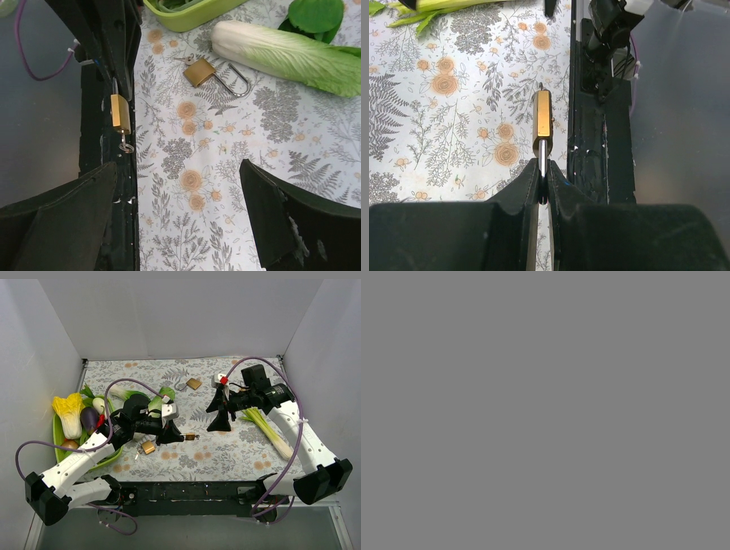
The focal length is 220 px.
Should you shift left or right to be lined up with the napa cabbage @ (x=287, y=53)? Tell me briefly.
Right, as far as I can tell.
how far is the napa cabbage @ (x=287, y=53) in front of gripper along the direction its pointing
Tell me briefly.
27.8cm along the approach axis.
